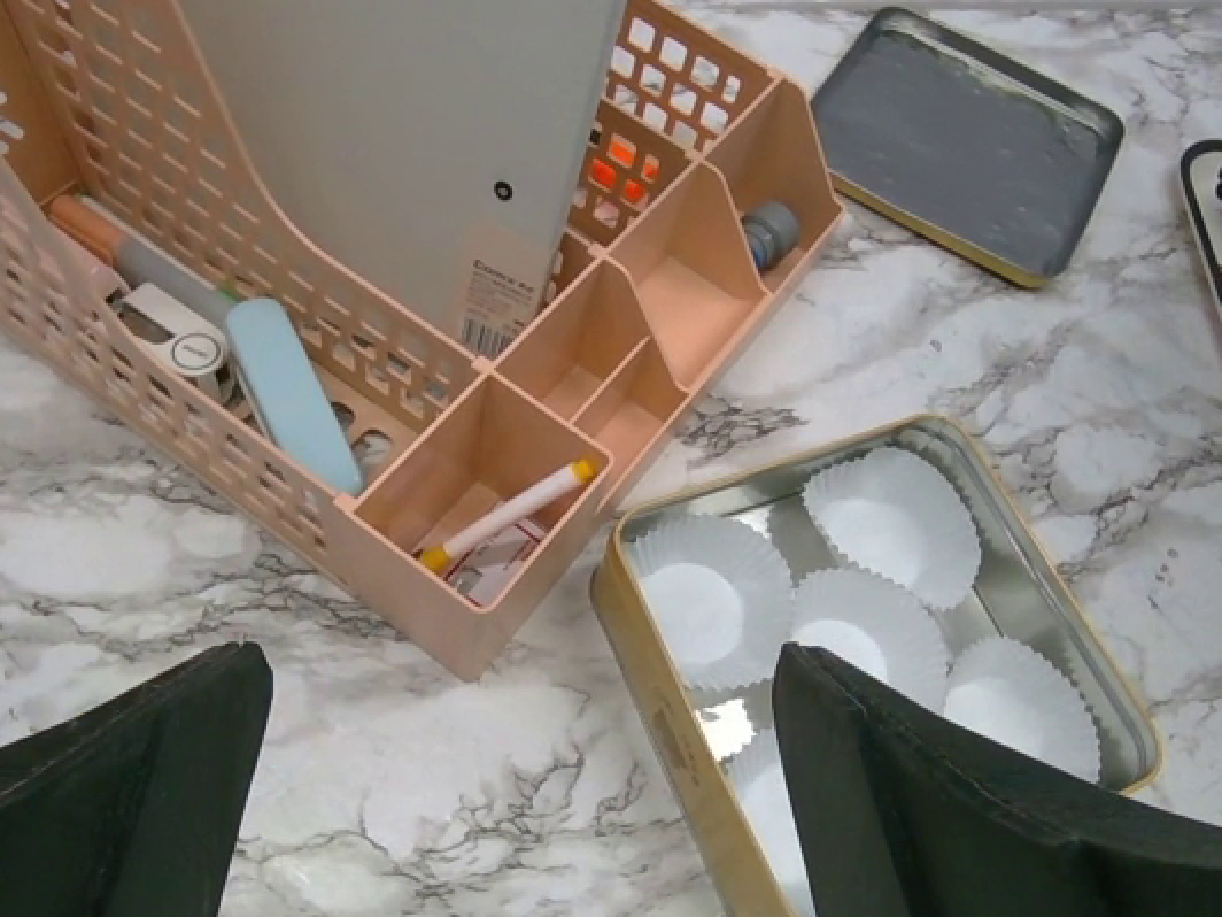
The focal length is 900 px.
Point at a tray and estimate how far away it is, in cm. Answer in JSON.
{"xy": [956, 141], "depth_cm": 58.4}
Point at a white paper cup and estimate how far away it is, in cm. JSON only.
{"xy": [885, 509], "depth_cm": 44.7}
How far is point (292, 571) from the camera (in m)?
0.402
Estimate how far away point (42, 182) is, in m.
0.429
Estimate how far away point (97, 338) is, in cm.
35.5
